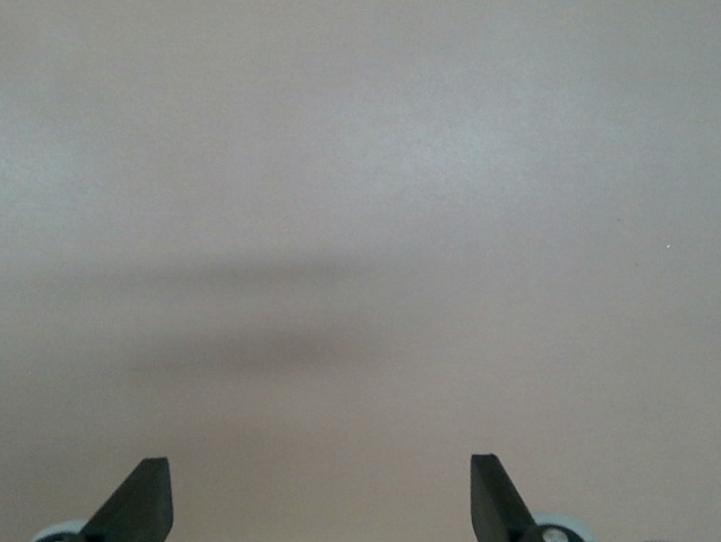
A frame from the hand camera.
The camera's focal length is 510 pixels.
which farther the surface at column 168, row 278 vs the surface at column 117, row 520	The surface at column 168, row 278.
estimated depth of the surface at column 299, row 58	56 cm.
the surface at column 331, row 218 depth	58 cm.
